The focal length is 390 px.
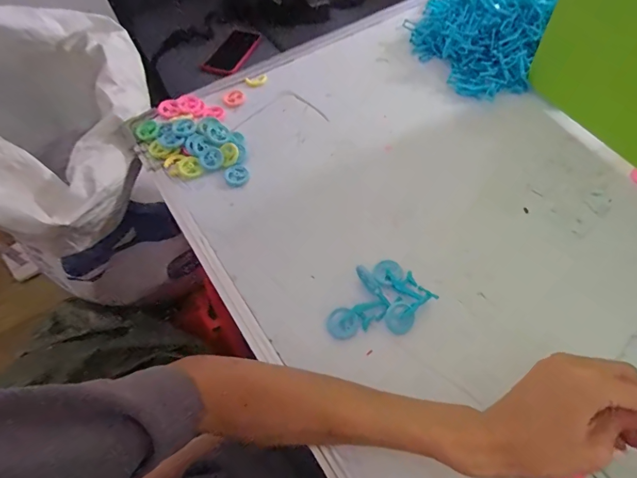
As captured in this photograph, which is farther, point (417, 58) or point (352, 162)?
point (417, 58)

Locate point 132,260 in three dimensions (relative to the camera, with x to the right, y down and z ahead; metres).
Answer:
(-0.301, 0.036, 0.672)

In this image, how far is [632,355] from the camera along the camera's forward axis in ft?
1.097

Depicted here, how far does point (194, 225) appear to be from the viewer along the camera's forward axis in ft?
1.491

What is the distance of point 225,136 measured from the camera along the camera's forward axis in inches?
20.15

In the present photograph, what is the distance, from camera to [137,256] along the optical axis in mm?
672

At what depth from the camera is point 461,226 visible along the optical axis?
0.424 metres

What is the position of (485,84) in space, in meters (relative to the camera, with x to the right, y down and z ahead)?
(0.233, -0.214, 0.524)

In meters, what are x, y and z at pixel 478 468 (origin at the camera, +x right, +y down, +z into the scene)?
(0.107, 0.153, 0.252)

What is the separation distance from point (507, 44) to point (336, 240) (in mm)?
376

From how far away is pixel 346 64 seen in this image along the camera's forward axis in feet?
1.859

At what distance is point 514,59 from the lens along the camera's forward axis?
0.517 metres

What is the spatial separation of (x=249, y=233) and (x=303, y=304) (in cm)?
9.9

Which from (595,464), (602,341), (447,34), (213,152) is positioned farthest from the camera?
(447,34)

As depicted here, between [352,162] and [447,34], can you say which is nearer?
[352,162]

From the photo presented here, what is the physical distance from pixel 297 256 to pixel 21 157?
0.380 metres

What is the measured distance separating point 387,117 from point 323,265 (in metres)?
0.234

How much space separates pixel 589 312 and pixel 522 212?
0.125 meters

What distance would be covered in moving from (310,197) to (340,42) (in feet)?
0.978

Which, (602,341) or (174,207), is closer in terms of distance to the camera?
(602,341)

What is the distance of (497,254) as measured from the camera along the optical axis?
1.324 ft

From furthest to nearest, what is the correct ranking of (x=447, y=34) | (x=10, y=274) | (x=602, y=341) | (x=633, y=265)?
1. (x=10, y=274)
2. (x=447, y=34)
3. (x=633, y=265)
4. (x=602, y=341)

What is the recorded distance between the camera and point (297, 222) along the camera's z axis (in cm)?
43.3
